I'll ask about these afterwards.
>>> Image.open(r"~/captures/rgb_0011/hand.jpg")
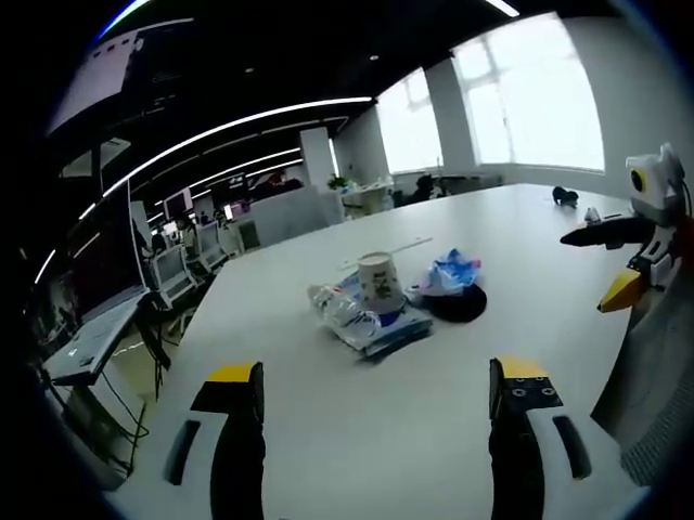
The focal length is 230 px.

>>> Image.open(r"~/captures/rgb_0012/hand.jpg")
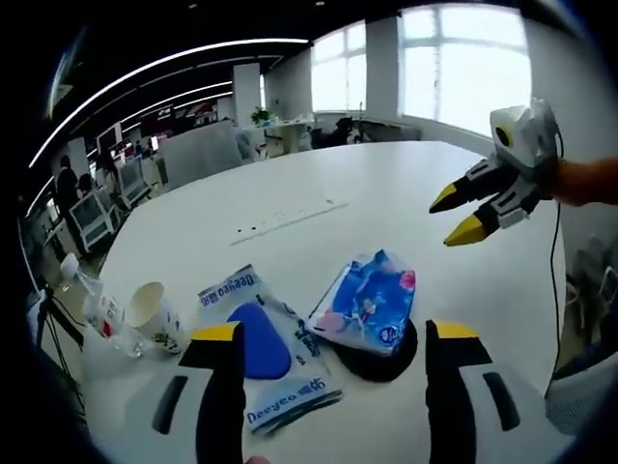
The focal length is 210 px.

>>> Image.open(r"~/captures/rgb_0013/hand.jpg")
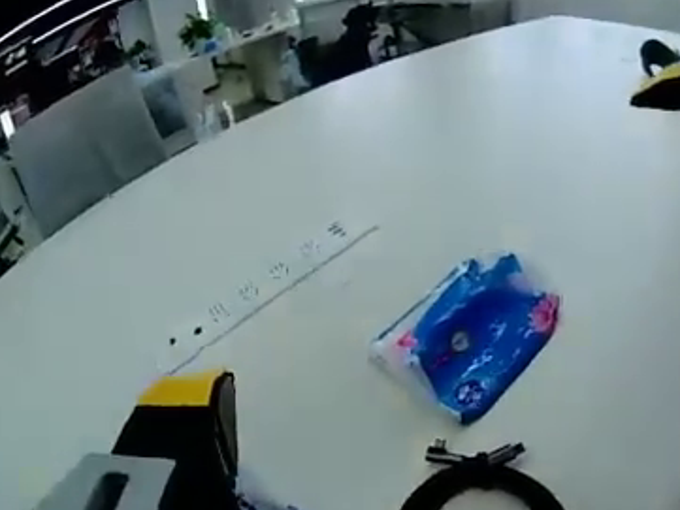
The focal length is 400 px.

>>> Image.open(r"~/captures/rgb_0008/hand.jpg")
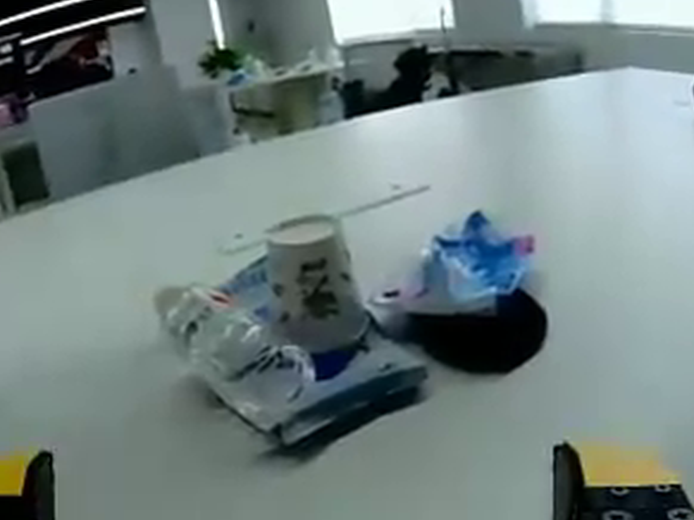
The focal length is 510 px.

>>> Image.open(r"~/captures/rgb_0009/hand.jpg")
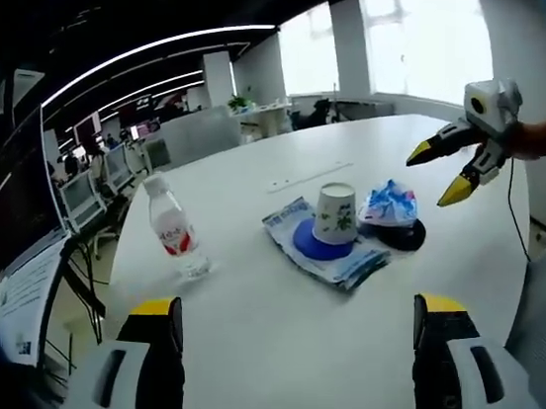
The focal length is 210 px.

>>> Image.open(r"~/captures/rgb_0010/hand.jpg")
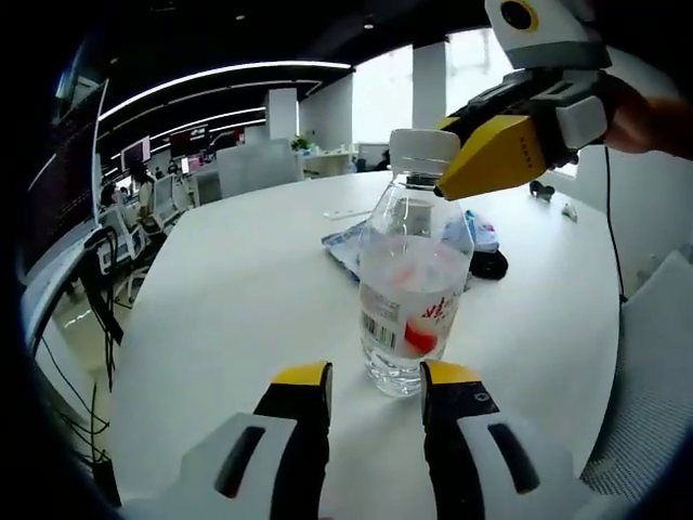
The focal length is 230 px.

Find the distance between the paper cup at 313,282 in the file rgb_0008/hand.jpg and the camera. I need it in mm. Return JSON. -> {"answer_mm": 333}
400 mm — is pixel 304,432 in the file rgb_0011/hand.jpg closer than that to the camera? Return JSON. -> {"answer": true}
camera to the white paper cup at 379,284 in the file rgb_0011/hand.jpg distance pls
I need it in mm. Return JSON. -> {"answer_mm": 332}
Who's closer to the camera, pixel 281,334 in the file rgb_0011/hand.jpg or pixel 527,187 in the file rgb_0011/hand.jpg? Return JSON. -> {"answer": "pixel 281,334 in the file rgb_0011/hand.jpg"}
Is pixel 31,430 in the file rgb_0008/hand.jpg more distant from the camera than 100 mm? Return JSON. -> {"answer": true}
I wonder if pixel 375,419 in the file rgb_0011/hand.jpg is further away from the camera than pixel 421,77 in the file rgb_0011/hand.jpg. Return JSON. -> {"answer": false}
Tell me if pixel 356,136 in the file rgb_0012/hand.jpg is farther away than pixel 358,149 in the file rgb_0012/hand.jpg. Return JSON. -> {"answer": true}
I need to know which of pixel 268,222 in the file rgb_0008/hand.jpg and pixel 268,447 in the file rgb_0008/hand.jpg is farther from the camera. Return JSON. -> {"answer": "pixel 268,222 in the file rgb_0008/hand.jpg"}
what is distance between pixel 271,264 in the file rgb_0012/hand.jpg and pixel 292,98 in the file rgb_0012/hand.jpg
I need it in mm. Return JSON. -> {"answer_mm": 5262}
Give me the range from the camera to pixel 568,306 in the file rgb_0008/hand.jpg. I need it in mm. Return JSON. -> {"answer_mm": 375}
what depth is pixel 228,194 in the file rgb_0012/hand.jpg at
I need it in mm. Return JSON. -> {"answer_mm": 581}
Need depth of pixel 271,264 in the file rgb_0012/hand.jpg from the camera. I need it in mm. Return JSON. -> {"answer_mm": 330}
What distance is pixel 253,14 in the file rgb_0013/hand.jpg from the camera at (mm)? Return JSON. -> {"answer_mm": 4570}
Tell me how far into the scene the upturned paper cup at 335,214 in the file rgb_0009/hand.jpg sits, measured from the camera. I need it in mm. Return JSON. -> {"answer_mm": 291}
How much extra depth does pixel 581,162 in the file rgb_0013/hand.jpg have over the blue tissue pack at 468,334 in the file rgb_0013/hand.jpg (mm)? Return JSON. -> {"answer_mm": 156}
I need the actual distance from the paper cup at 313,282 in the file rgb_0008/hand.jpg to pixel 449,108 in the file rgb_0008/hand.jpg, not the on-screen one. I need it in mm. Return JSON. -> {"answer_mm": 993}
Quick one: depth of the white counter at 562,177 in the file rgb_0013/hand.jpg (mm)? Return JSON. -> {"answer_mm": 437}
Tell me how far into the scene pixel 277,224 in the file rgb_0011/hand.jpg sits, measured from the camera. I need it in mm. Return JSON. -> {"answer_mm": 1264}
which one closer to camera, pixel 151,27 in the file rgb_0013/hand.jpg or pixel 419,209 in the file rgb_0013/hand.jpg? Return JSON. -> {"answer": "pixel 419,209 in the file rgb_0013/hand.jpg"}
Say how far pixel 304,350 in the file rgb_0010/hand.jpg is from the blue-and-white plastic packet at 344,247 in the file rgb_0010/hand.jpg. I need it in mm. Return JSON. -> {"answer_mm": 193}
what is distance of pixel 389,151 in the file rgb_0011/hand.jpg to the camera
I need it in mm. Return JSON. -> {"answer_mm": 4192}
